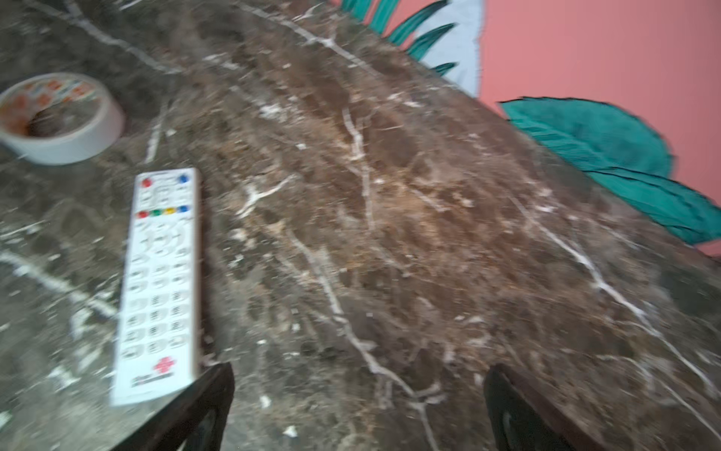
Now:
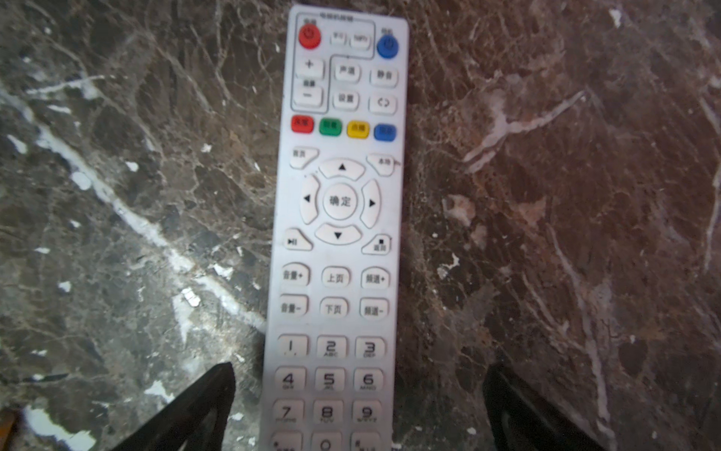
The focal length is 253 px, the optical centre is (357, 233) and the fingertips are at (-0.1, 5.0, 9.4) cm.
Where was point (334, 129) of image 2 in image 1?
[158, 213]
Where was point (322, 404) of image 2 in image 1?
[151, 327]
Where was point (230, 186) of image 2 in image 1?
[111, 253]
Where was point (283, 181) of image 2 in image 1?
[131, 238]
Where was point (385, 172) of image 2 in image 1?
[184, 222]
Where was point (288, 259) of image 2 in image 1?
[134, 268]
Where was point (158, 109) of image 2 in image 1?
[72, 228]
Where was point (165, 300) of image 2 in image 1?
[66, 319]
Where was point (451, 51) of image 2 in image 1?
[225, 174]
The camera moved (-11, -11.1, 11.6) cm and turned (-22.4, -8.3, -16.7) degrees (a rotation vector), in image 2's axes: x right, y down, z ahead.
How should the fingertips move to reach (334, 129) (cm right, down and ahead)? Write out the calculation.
Same point in image 1: (158, 213)
Lens distortion: small
With the camera's turn undone = (158, 213) rotated by (22.4, 8.3, 16.7) degrees = (215, 56)
Parallax in x = 215 − 334 = -119 px
Pixels from centre = 215 − 357 = -142 px
Depth = (focal length × move right − pixels from centre × move ahead) / parallax = (253 × (-11) − (-142) × 11.6) / (-119) = (-2783 − (-1647.2)) / (-119) = -1135.8 / (-119) = 9.5 cm
Right of the camera ≈ -0.9 cm
Down from the camera ≈ -3.6 cm
Offset = (right, down, depth) − fingertips = (-0.9, -3.6, 9.5) − (-0.1, 5.0, 9.4) = (-0.8, -8.6, 0.1) cm
If I closed now, would that point be between the fingertips? no
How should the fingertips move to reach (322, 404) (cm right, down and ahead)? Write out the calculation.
Same point in image 1: (151, 327)
Lens distortion: small
With the camera's turn undone = (151, 327) rotated by (22.4, 8.3, 16.7) degrees = (207, 171)
Parallax in y = 171 − 404 = -233 px
Pixels from centre = 171 − 233 = -62 px
Depth = (focal length × move down − pixels from centre × move ahead) / parallax = (253 × (-11.1) − (-62) × 11.6) / (-233) = (-2808.3 − (-719.2)) / (-233) = -2089.1 / (-233) = 9.0 cm
Right of the camera ≈ -1.2 cm
Down from the camera ≈ 5.7 cm
Offset = (right, down, depth) − fingertips = (-1.2, 5.7, 9.0) − (-0.1, 5.0, 9.4) = (-1.1, 0.7, -0.4) cm
If I closed now, would that point be between the fingertips? yes
